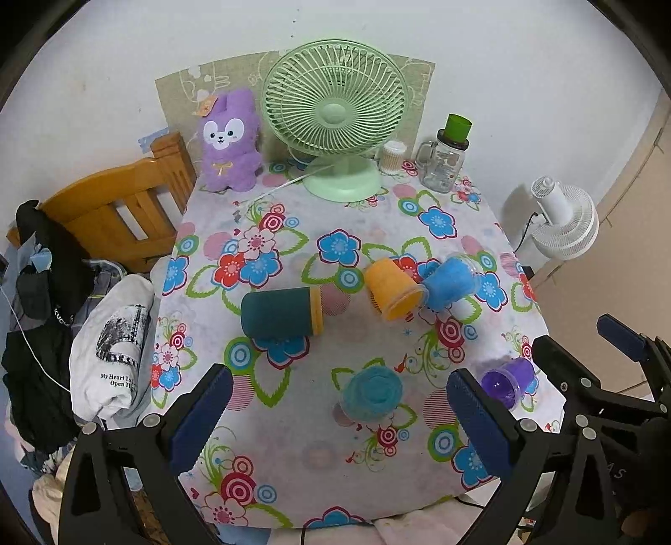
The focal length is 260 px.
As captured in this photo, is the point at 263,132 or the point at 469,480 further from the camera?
the point at 263,132

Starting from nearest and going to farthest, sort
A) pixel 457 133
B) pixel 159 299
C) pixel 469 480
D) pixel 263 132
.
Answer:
pixel 469 480 → pixel 457 133 → pixel 263 132 → pixel 159 299

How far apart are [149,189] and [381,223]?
0.60 m

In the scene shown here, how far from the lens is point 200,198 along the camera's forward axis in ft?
1.64

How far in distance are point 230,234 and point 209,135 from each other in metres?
0.22

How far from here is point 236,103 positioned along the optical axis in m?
0.39

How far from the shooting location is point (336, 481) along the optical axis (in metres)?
0.27

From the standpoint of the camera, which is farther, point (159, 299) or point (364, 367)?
point (159, 299)

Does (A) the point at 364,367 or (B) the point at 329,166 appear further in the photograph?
(B) the point at 329,166

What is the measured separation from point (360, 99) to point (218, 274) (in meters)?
0.35

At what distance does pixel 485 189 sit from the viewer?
0.72m

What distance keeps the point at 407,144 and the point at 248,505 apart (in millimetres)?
802

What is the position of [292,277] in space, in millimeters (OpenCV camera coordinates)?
(-74, -23, 412)

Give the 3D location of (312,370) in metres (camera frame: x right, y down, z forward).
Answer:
(-0.035, 0.108, 0.344)

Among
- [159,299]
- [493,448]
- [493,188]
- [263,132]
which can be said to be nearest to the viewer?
[493,448]

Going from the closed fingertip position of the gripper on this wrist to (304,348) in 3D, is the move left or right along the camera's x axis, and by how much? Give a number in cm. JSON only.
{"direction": "left", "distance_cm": 4.7}

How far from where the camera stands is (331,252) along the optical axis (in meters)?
0.44

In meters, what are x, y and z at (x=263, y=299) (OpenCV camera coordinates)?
(-0.098, 0.010, 0.331)

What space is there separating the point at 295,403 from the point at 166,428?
280mm

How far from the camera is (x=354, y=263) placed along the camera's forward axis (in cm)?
43.3

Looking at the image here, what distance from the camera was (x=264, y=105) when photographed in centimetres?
30.3

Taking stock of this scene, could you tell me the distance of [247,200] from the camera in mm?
498

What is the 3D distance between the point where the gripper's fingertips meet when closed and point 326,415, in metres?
0.23

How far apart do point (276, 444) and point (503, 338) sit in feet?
1.30

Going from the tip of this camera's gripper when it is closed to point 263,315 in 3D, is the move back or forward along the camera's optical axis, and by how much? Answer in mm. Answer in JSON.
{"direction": "forward", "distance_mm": 193}

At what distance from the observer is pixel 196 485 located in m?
0.24

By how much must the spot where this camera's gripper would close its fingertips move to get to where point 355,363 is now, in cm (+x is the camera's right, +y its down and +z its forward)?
(2.4, 6.5, 22.1)
